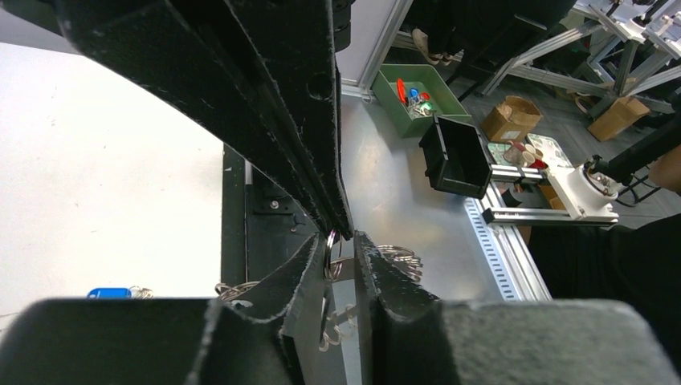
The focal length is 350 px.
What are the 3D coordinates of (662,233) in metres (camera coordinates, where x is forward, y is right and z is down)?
(0.775, 0.717, 0.084)

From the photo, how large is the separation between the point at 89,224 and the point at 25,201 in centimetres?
8.7

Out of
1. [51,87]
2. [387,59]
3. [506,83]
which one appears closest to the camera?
[51,87]

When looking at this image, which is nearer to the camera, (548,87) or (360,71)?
(360,71)

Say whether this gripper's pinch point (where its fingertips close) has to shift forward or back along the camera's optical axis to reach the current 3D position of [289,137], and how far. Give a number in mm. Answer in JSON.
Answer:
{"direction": "back", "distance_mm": 31}

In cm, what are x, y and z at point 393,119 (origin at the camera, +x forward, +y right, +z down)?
(84.6, 11.7, -18.4)

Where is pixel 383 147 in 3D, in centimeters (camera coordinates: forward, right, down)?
(78.9, 8.7, -11.0)

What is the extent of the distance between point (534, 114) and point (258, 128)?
295.0 centimetres

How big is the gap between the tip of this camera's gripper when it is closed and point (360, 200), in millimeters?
530

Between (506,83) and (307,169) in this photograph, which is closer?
(307,169)

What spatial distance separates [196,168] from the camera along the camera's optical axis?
59.4 cm

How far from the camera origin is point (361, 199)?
2.239 ft

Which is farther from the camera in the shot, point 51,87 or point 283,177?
point 51,87

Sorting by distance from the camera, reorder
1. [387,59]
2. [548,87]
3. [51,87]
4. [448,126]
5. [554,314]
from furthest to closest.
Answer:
[548,87] > [387,59] > [448,126] > [51,87] > [554,314]

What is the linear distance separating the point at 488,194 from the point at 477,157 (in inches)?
3.86

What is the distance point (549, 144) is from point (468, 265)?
2839 millimetres

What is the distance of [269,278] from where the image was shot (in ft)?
0.303

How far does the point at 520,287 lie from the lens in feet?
2.254

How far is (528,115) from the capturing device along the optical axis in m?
2.569

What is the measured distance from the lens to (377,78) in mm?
870

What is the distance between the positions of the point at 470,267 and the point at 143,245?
568 mm

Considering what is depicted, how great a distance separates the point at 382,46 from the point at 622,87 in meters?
3.832

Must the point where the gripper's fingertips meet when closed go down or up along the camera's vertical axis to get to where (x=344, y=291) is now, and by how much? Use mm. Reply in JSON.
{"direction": "down", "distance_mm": 134}

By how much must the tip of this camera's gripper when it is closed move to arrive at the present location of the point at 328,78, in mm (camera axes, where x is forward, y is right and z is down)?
(-47, -3, -53)

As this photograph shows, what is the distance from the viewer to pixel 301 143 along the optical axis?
118mm

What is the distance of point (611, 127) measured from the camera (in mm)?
3475

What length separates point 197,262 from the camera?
504 mm
